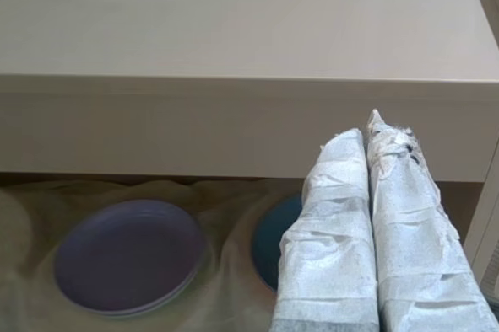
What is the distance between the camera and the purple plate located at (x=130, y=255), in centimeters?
It's about 74.0 centimeters away.
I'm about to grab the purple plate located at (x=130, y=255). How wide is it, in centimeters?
Roughly 18.5 centimeters.
